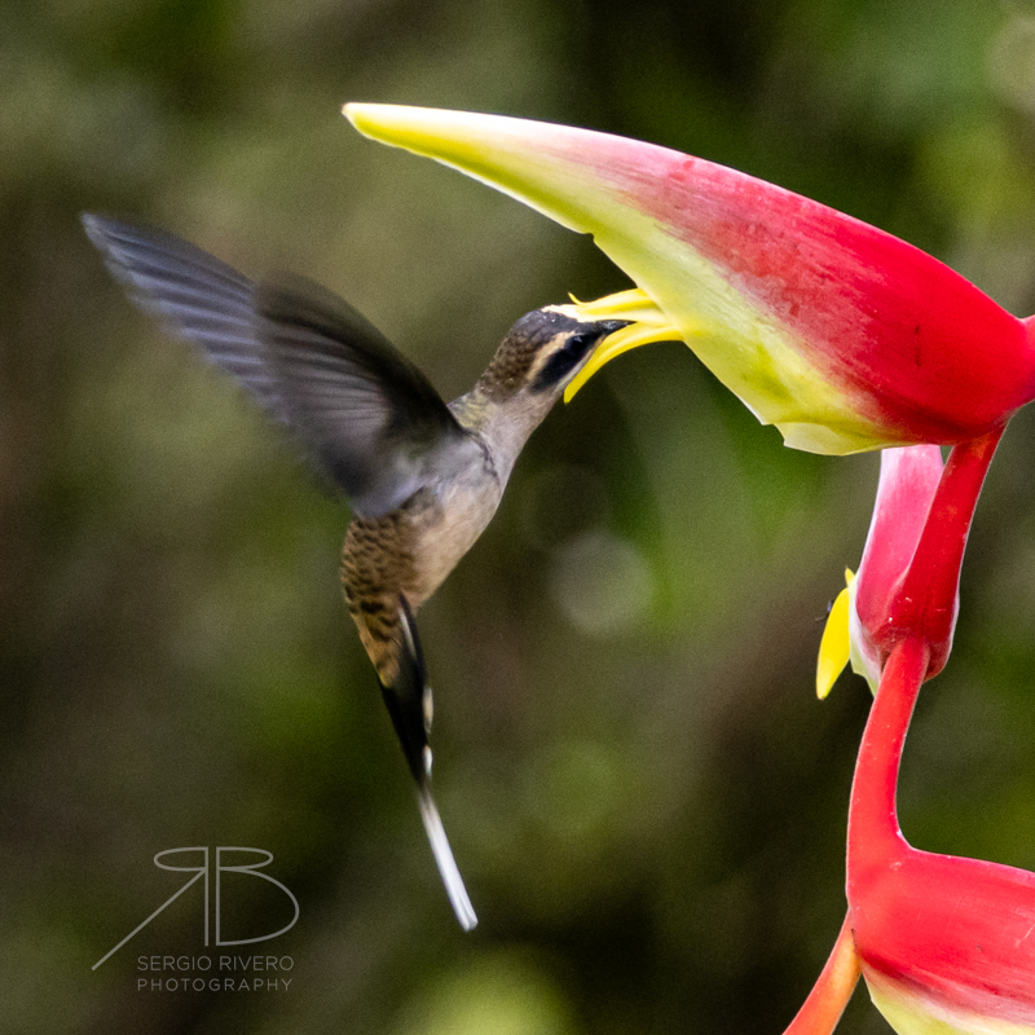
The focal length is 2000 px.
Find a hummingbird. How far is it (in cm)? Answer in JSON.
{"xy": [368, 441], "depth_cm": 39.6}
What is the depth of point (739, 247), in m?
0.311
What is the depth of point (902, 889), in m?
0.319
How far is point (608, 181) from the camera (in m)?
0.306
